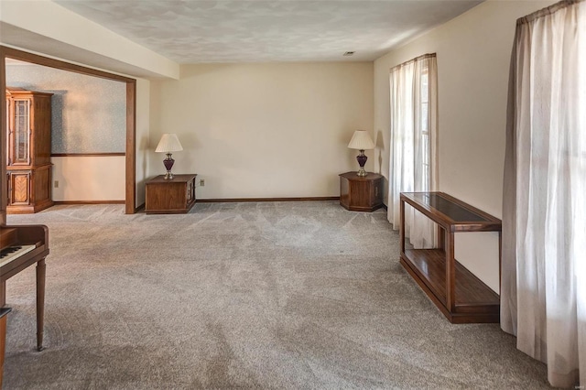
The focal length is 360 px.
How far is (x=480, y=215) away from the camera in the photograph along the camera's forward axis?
281 cm

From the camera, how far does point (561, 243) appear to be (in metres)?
1.90

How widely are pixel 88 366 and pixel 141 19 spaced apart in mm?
3275

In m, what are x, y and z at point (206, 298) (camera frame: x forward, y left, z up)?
(2.92, 0.70, -0.84)

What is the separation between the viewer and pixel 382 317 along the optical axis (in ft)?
8.55

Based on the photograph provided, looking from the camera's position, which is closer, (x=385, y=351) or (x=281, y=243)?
(x=385, y=351)

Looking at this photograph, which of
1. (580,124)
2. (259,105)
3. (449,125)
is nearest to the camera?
(580,124)

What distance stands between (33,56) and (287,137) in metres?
3.97

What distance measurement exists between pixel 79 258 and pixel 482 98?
4.22 metres

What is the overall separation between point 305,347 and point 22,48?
411 cm

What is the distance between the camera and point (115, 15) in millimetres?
3572

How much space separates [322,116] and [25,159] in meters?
5.13

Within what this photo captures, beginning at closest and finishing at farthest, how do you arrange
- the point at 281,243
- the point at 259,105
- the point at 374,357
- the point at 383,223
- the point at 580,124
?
the point at 580,124 → the point at 374,357 → the point at 281,243 → the point at 383,223 → the point at 259,105

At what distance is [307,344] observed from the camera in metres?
2.27

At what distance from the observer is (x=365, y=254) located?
3.93 meters

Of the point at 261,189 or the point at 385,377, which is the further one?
the point at 261,189

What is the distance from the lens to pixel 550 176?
6.40 feet

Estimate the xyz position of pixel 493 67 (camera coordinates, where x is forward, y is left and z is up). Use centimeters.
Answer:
(285, -157, 101)

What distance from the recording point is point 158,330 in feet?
8.07

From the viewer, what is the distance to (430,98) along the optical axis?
12.8 feet

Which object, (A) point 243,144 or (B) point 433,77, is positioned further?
(A) point 243,144

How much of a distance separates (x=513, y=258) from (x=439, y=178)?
166 cm

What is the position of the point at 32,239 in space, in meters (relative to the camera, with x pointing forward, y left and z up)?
(2.22, 1.60, -0.27)
